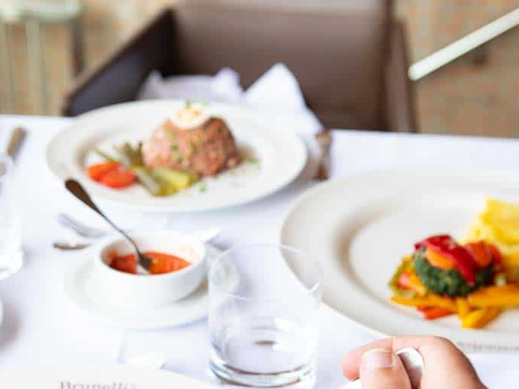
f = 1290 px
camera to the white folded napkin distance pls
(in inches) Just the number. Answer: 57.2
